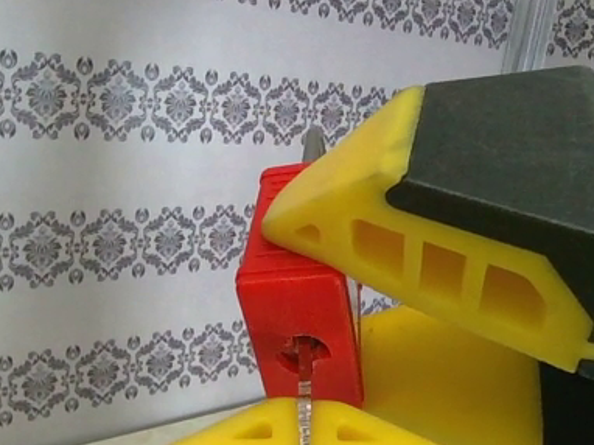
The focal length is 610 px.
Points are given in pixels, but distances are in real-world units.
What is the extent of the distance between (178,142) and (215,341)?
0.742 ft

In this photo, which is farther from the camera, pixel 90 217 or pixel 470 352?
pixel 90 217

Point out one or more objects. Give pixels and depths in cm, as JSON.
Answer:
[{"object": "round keyhole", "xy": [302, 350], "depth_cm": 12.0}, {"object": "thin toothed metal key", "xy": [305, 423], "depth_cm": 8.4}]

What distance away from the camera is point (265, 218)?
118 millimetres

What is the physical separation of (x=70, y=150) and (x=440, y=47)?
1.456 feet

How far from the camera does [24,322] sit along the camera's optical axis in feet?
1.797

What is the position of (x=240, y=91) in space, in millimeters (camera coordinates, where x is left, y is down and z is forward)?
(56, -129, 600)

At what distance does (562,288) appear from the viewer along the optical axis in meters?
0.084

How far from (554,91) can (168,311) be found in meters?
0.560

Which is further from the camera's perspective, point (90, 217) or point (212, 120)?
point (212, 120)

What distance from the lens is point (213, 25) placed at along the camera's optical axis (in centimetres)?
56.5

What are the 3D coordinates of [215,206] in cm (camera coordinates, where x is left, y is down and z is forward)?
(8.3, -1.7, 62.3)

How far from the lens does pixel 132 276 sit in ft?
1.950

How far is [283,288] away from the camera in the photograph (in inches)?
4.37

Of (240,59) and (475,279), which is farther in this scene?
(240,59)

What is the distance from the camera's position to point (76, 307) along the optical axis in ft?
1.874

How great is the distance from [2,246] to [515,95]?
50.2cm

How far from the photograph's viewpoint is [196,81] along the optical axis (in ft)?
1.877
